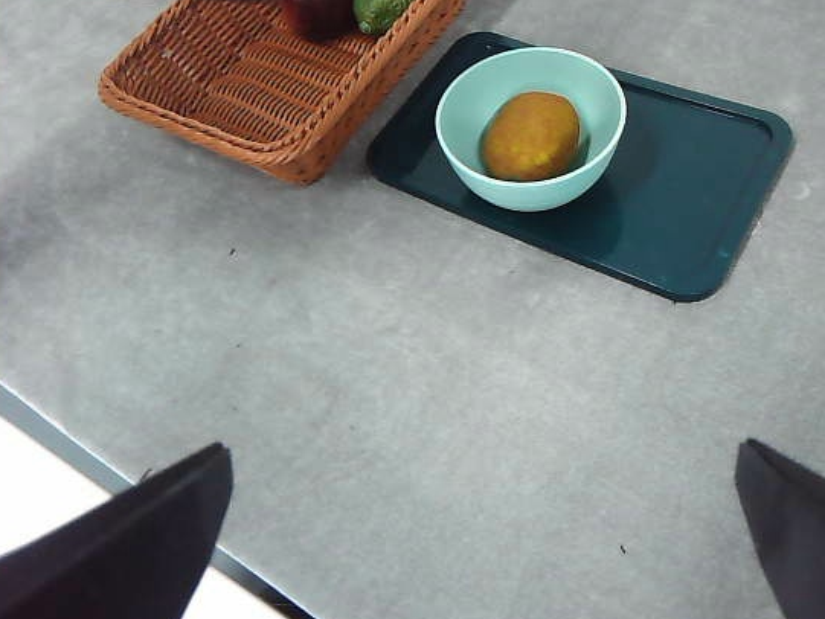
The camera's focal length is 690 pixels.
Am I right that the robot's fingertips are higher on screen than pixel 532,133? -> No.
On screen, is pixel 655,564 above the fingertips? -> No.
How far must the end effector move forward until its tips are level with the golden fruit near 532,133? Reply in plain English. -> Moving straight along its axis, the tool tip reaches the level of the golden fruit near 532,133 after 34.5 cm.
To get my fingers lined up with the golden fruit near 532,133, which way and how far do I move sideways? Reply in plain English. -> In the left-right direction, the golden fruit near 532,133 is displaced from the claw by 3.1 cm to the right.
